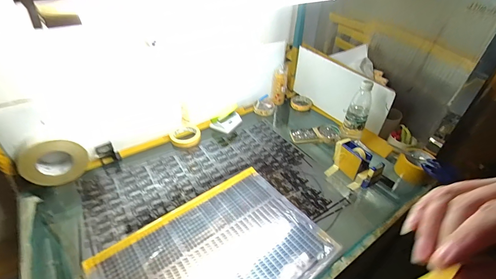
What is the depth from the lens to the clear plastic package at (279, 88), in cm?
104.5
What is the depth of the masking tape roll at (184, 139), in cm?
85.8
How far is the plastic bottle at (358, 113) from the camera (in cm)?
79.1
